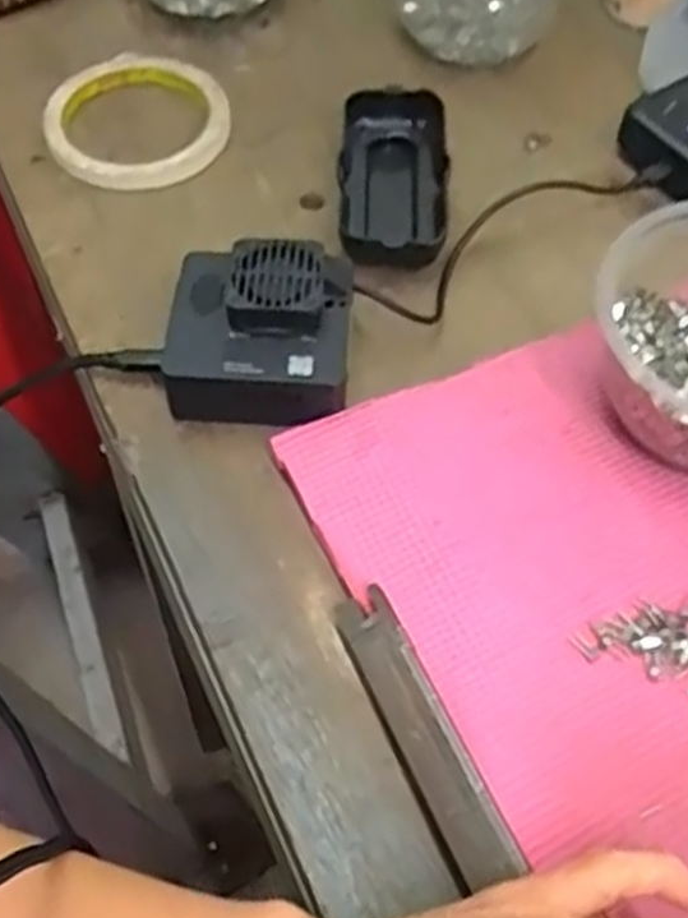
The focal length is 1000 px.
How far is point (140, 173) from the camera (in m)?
0.529
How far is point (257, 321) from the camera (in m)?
0.414
